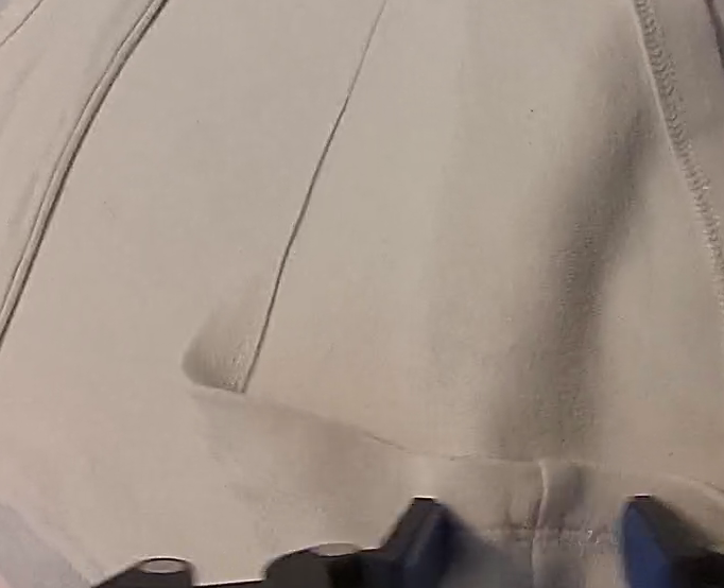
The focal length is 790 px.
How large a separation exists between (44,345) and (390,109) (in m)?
0.154

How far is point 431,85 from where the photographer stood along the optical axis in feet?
0.673

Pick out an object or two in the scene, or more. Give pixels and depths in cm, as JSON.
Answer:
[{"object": "cream garment", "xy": [513, 98], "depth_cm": 18.3}]

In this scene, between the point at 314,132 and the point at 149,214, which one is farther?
the point at 149,214

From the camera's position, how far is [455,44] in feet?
0.670

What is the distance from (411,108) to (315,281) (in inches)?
2.04

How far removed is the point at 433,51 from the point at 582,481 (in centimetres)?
12.4

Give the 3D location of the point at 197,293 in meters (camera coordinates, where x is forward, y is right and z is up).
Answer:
(0.234, -0.049, 0.000)

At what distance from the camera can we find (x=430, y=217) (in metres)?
0.186

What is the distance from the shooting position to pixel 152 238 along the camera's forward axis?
25.9 centimetres

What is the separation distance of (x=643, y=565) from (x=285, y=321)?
12.4 cm

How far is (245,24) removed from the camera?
0.919 ft

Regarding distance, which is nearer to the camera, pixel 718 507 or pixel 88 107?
pixel 718 507

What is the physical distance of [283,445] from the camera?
0.189m

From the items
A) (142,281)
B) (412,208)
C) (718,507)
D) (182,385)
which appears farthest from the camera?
(142,281)

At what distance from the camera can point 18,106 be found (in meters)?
0.388

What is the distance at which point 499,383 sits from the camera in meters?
0.158

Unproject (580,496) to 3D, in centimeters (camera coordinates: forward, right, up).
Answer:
(14.4, 4.1, -3.9)
